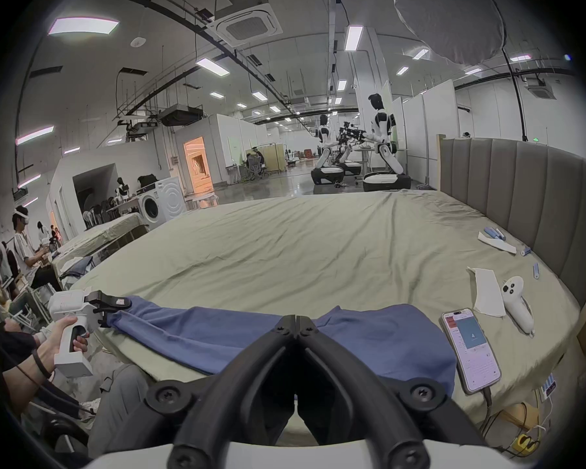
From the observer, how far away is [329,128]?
3.60 m

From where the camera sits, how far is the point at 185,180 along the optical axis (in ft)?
24.04

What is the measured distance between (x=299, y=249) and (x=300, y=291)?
178 mm

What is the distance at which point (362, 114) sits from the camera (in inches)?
196.81

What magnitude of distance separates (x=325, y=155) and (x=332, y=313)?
4067 millimetres

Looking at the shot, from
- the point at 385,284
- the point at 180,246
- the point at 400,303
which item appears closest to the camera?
the point at 400,303

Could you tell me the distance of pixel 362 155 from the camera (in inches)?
161.87

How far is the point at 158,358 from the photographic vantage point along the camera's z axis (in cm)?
22.0

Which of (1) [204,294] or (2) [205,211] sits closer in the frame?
(1) [204,294]

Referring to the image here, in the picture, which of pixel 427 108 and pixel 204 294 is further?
pixel 427 108

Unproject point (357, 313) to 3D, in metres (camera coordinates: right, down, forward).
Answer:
(0.107, 0.128, 0.274)

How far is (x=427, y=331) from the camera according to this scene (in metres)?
0.19

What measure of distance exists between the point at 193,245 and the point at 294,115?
8.21 m

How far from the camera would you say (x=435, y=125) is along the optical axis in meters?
2.07

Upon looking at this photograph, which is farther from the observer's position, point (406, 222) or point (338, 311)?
point (406, 222)

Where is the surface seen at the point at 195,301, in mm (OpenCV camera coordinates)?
(-222, 150, 365)

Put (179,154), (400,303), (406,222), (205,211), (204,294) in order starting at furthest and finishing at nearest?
(179,154)
(205,211)
(406,222)
(204,294)
(400,303)

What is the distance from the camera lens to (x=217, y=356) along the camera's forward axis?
22.7 cm

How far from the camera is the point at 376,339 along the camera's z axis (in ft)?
0.71

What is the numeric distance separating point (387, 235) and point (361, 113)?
6.35m

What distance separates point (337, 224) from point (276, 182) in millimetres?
5339

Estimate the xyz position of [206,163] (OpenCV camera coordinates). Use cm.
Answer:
(-378.7, -313.5, 718.5)

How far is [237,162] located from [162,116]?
3.82 m
